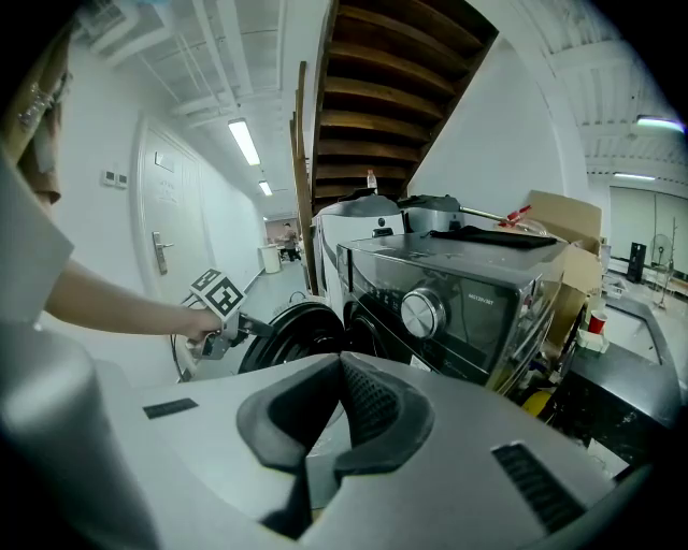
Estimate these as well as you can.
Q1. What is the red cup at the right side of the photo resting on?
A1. A small white object

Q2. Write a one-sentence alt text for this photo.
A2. A wide-angle view past a gripper's black jaws shows a washing machine in a white-walled room, with an arm reaching in from the left.

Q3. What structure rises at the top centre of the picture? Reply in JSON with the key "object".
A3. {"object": "wooden staircase"}

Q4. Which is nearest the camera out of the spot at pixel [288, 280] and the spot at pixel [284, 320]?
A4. spot at pixel [284, 320]

